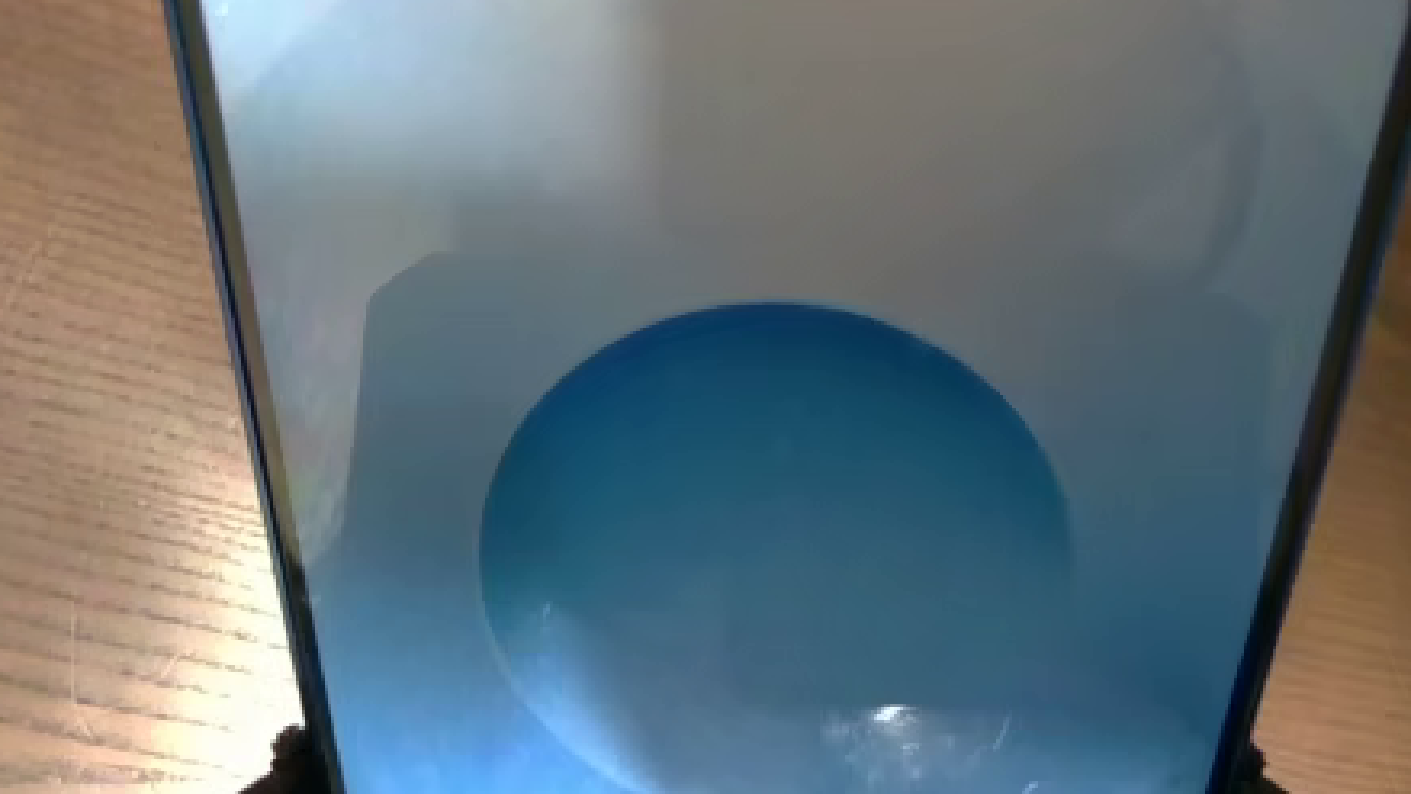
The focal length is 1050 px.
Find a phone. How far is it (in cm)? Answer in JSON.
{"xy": [801, 216], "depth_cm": 6.9}
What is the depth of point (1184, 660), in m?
0.08
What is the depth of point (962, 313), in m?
0.07
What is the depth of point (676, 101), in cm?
6.6
